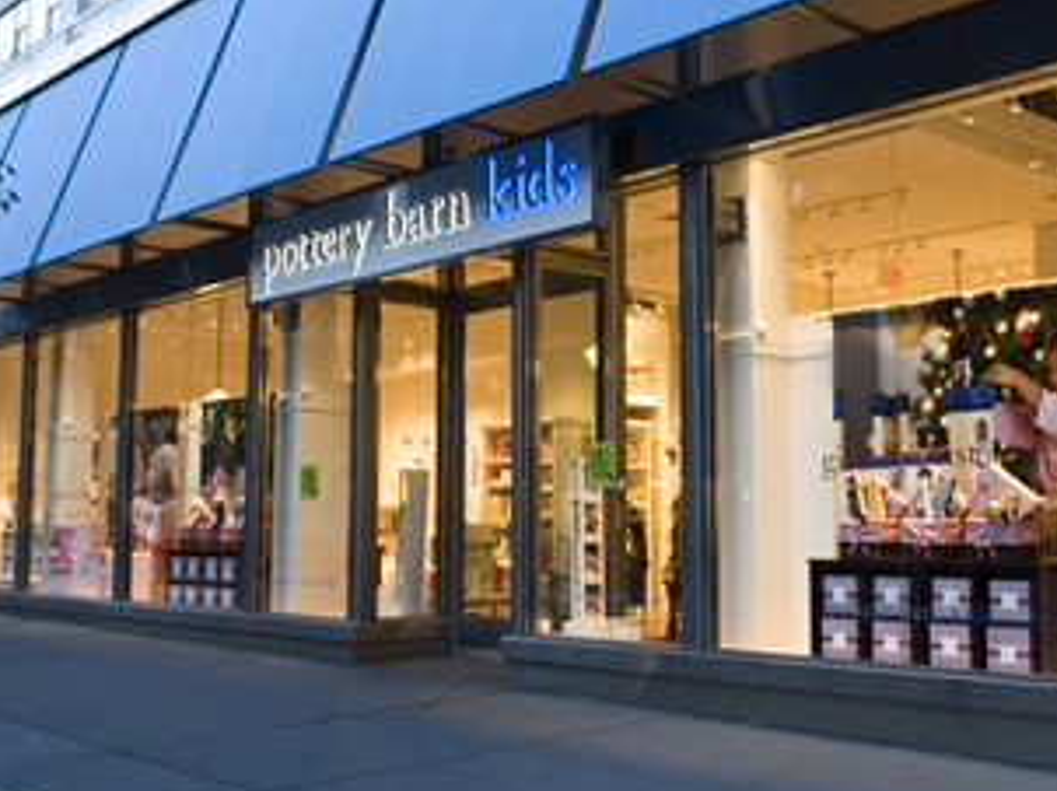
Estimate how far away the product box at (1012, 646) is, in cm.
760.5
